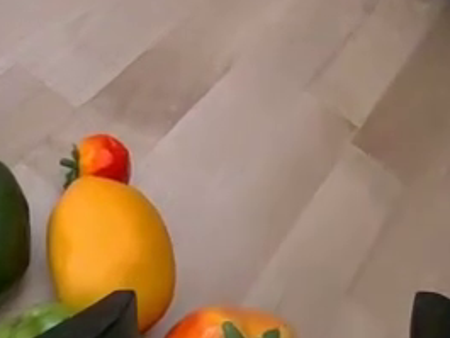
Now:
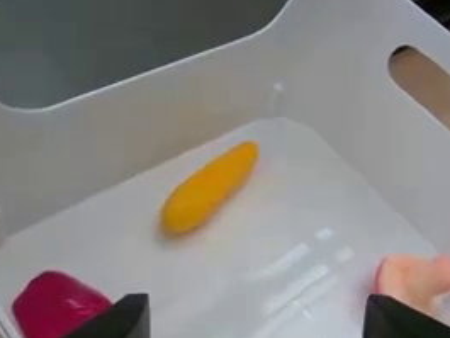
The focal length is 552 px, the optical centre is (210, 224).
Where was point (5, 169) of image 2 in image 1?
out of view
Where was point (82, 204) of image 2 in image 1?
out of view
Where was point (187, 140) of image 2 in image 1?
out of view
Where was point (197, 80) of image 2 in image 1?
out of view
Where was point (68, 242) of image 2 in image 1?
out of view
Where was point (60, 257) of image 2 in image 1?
out of view
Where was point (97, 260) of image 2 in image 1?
out of view
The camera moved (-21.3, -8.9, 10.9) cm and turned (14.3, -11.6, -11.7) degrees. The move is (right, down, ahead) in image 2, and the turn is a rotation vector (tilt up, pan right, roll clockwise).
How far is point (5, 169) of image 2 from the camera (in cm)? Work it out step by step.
Match in image 1: out of view, so can't triangulate
Estimated depth ≈ 18.4 cm
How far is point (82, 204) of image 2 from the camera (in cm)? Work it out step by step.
Match in image 1: out of view, so can't triangulate
Estimated depth ≈ 22.6 cm
